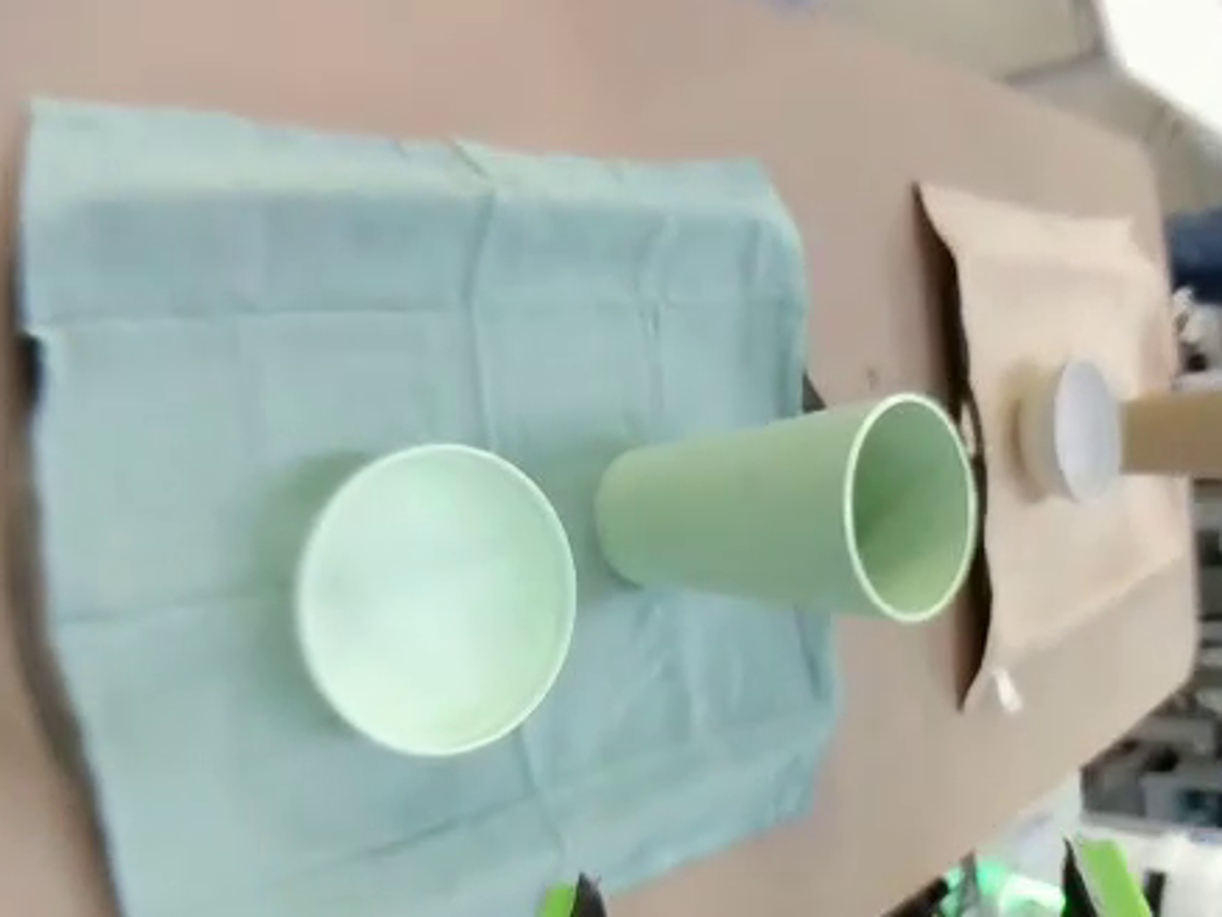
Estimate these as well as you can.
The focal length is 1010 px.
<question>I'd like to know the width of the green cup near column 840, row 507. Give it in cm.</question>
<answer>Best guess: 7.2 cm.</answer>
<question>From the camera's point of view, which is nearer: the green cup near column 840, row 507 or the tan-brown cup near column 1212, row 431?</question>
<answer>The green cup is in front.</answer>
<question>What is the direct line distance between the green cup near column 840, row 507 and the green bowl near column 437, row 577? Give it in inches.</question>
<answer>My estimate is 6.5 in.</answer>
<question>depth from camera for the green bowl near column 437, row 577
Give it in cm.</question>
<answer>I'd say 40.0 cm.</answer>
